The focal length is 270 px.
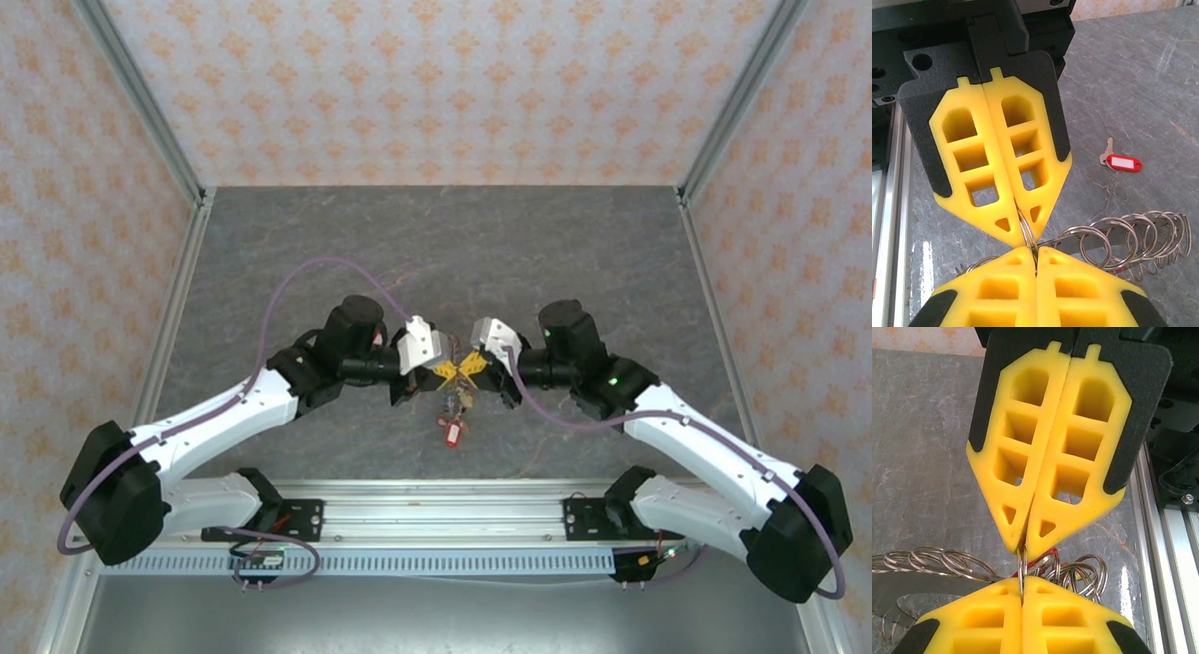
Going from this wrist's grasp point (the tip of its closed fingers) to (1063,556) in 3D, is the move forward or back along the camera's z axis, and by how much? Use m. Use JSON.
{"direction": "forward", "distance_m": 0.207}

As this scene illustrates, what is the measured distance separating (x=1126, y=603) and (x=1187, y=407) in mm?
221

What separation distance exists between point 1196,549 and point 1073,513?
11.87 inches

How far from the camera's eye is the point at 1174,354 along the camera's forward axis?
94 mm

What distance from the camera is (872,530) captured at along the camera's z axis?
304 millimetres

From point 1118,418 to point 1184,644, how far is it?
0.890 feet

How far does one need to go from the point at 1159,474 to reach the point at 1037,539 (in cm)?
33.3

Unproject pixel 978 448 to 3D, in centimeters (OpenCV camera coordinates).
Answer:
(-1.8, -1.4, 8.4)

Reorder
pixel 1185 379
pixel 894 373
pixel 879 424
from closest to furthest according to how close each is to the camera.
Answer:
pixel 1185 379 → pixel 879 424 → pixel 894 373

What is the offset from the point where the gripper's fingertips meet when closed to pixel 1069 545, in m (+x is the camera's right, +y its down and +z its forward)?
(0.044, 0.029, 0.216)

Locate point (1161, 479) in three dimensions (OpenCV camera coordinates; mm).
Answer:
(165, -14, 362)

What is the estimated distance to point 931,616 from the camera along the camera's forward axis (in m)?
0.07

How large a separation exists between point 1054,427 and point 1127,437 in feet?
0.07

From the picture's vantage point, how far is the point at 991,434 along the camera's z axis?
0.271 ft

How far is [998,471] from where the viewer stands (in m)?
0.09

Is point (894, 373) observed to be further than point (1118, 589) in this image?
Yes

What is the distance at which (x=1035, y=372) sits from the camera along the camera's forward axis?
0.260 feet

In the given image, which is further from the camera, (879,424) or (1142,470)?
(879,424)

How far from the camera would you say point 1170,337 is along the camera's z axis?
93 millimetres

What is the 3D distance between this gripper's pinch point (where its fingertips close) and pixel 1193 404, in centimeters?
9.8

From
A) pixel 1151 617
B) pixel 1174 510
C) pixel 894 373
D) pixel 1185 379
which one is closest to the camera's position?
pixel 1185 379

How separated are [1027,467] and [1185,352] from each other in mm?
66

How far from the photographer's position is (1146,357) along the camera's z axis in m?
0.07

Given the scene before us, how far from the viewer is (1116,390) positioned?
0.241 ft

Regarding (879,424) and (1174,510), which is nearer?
(1174,510)

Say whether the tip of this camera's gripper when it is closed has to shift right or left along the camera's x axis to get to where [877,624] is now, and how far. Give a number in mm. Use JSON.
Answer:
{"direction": "left", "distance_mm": 146}

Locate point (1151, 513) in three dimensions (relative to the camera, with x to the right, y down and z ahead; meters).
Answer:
(0.145, 0.029, 0.345)
